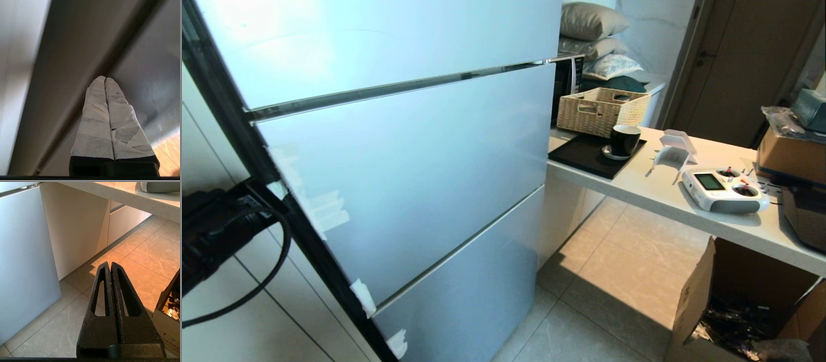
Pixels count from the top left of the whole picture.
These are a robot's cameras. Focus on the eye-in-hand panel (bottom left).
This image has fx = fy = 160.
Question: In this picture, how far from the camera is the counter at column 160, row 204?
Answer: Roughly 43.6 cm

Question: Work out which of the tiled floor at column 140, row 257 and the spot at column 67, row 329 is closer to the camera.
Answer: The spot at column 67, row 329

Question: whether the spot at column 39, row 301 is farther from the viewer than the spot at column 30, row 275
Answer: Yes

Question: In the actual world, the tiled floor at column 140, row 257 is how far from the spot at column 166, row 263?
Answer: Roughly 23.8 cm

